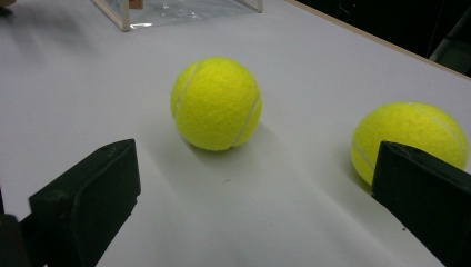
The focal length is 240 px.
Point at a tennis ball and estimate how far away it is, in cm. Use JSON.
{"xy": [217, 97], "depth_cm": 14.7}
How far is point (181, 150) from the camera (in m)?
0.19
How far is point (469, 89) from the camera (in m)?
0.32
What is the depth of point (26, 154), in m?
0.17
